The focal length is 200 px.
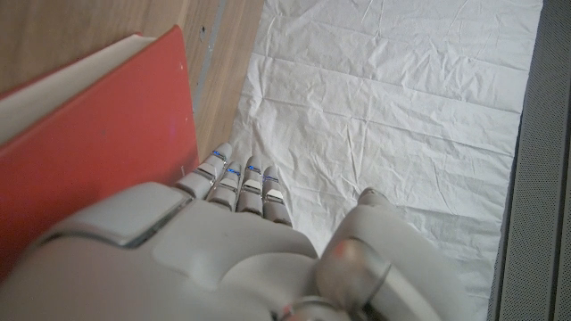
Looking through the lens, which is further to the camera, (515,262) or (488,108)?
(515,262)

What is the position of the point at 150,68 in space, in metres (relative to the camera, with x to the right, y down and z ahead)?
(-0.068, -0.046, 0.102)

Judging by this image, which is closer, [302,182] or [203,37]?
[203,37]

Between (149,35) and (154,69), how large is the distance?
6.5 centimetres

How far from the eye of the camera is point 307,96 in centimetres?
54.3

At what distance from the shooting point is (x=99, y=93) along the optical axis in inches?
3.03

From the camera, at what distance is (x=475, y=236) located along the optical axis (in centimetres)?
57.6

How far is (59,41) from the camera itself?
3.59 inches

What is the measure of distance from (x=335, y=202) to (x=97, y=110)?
1.700ft

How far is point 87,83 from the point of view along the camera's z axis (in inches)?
3.47

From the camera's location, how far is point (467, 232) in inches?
22.60

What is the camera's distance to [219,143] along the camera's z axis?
420mm

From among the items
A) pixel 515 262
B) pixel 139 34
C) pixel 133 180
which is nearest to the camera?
pixel 133 180

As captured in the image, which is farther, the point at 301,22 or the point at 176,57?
the point at 301,22

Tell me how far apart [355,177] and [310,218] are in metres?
0.162

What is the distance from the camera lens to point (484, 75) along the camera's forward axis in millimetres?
592

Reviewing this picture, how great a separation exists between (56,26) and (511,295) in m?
1.739

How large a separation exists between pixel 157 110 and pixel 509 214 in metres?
1.708

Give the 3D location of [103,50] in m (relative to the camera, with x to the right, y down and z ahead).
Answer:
(-0.099, -0.059, 0.111)

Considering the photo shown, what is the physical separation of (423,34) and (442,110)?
214 mm

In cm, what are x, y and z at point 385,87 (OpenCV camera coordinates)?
(29.7, -20.4, 56.4)

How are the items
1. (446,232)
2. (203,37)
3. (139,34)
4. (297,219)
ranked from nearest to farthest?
(139,34), (203,37), (297,219), (446,232)

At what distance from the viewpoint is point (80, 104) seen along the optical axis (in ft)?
0.232
